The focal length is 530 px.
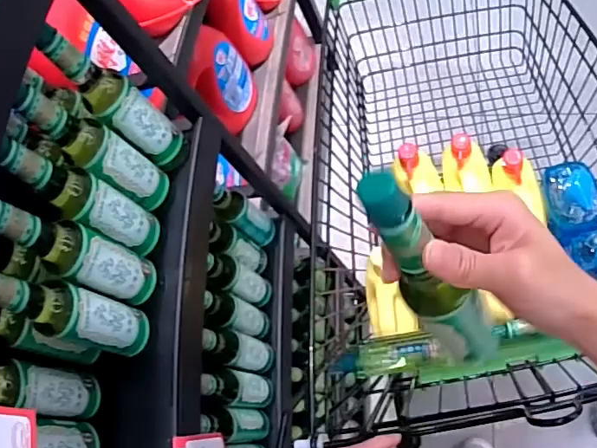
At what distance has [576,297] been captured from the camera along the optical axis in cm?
26.5

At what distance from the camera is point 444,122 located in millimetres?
1000

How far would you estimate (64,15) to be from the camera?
0.556 meters

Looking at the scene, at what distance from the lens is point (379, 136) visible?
1032 mm

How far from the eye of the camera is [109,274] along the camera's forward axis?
461mm

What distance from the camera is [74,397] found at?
1.529ft

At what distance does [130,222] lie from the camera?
1.645 feet

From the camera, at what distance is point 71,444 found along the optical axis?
1.466 ft
